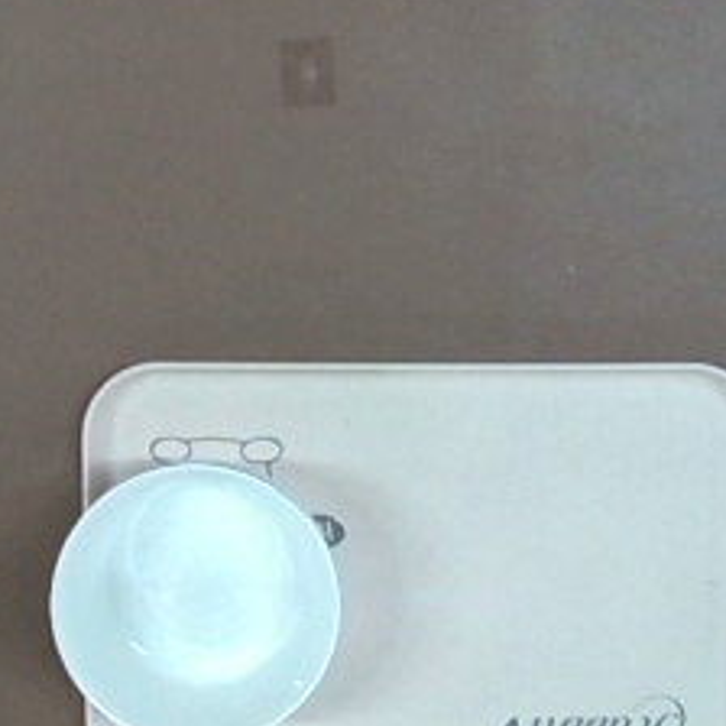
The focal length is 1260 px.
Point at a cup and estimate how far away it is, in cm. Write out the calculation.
Position in the image: (196, 610)
Opposite edges: (53, 606), (338, 606)
Size in the image = 338 - 53 = 285 px
True size ≈ 11.8 cm
Depth = focal length · true size / size in the image = 1260 · 11.8 / 285 = 52.2 cm
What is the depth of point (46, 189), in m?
0.56
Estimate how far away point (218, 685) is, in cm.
55.1
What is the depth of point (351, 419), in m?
0.57
